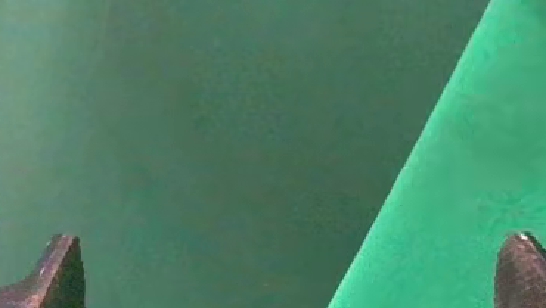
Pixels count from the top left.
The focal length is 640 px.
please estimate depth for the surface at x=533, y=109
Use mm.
Approx. 315 mm.
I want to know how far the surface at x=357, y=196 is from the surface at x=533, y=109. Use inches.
Approx. 4.9 in.
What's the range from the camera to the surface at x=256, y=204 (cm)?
Approx. 47.2 cm.
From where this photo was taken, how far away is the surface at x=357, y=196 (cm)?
Approx. 40.5 cm.
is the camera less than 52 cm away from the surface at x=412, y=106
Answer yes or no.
Yes.
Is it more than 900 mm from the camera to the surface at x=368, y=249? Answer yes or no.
No.
